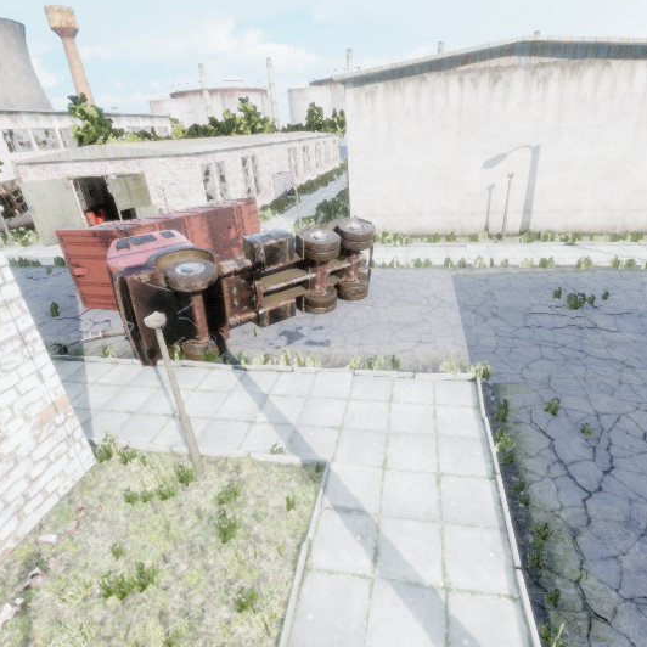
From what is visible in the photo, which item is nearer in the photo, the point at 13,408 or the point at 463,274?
the point at 13,408

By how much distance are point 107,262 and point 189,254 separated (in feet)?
6.65

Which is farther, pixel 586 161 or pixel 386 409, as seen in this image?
pixel 586 161

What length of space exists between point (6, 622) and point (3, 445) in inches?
94.6

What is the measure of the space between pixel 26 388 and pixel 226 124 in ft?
214

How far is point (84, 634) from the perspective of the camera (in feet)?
17.5

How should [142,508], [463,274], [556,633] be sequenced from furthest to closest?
[463,274]
[142,508]
[556,633]

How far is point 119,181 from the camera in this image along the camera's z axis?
2336cm

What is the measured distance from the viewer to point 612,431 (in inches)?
300

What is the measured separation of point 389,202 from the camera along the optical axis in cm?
2120

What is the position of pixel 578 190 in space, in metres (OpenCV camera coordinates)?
(12.91, -6.76, 18.87)

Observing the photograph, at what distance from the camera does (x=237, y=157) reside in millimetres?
29590

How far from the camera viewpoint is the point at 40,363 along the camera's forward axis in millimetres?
6994

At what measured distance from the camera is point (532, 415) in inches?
319

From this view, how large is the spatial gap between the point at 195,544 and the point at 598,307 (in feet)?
43.9

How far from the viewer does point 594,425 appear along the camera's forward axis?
7720mm

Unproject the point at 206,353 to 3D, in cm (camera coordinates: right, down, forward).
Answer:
(-331, 83, 1129)

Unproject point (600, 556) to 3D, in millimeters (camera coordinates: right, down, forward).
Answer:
(4048, 3392, 5533)

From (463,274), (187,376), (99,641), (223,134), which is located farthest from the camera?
(223,134)

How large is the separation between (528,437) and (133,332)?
996 cm

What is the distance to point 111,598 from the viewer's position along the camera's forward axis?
5.79 meters

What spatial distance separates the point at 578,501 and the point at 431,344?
18.2 ft

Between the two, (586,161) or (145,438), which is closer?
(145,438)
